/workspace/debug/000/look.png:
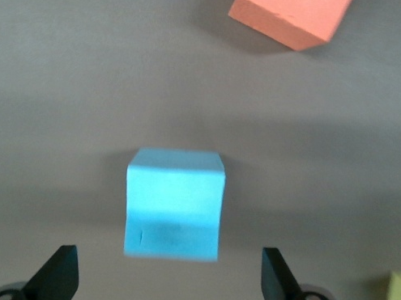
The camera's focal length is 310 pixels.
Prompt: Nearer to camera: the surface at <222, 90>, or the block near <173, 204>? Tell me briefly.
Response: Going with the block near <173, 204>.

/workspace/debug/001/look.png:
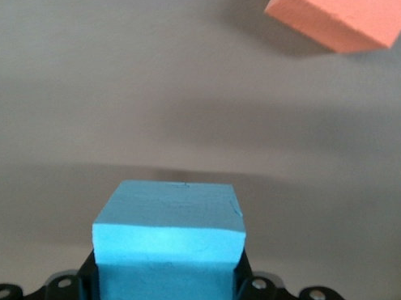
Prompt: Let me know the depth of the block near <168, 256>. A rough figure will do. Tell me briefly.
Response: Depth: 13 cm.

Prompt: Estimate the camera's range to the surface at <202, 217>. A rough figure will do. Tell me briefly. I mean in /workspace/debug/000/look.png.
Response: 20 cm.

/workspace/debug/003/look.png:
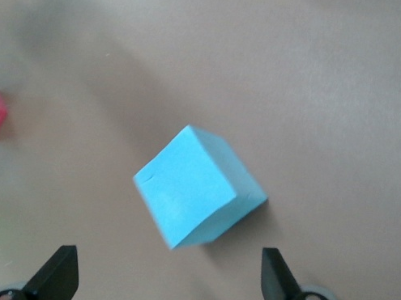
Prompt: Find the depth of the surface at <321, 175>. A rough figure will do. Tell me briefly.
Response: 23 cm or so.

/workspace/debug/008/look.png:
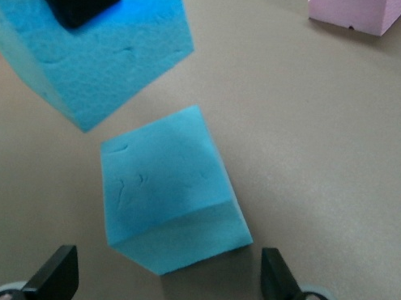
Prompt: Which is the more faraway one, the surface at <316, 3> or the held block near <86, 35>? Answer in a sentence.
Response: The surface at <316, 3> is the more distant one.

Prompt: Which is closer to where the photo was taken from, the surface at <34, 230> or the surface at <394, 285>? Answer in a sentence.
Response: It looks like the surface at <394, 285> is nearer.

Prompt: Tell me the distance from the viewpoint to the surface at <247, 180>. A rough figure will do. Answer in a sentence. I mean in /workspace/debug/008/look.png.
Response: Its depth is about 21 cm.

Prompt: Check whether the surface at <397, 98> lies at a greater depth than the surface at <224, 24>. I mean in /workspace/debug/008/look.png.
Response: no

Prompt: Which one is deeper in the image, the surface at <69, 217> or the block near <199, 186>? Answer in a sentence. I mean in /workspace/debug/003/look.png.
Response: It's the surface at <69, 217>.

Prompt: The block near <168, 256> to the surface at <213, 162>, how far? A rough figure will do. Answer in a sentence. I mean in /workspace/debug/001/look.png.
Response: My estimate is 11 cm.

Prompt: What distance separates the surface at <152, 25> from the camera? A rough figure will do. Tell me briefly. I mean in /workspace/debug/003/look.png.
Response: Somewhere near 34 cm.

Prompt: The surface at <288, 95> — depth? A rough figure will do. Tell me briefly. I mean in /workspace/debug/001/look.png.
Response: Close to 22 cm.

